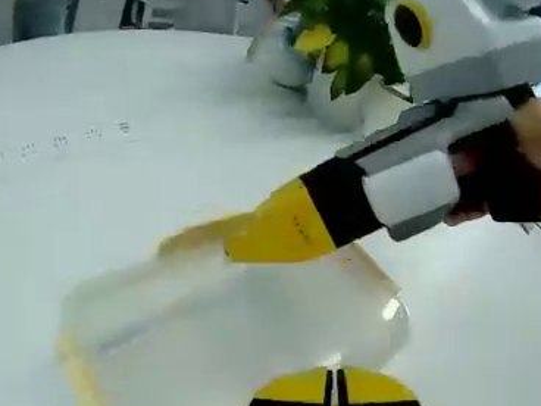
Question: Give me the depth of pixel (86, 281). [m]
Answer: 0.194 m

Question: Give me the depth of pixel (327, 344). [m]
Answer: 0.213 m

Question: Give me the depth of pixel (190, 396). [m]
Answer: 0.158 m

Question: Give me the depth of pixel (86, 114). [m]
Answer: 0.353 m

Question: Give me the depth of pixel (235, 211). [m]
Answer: 0.300 m

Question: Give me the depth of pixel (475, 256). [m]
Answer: 0.375 m

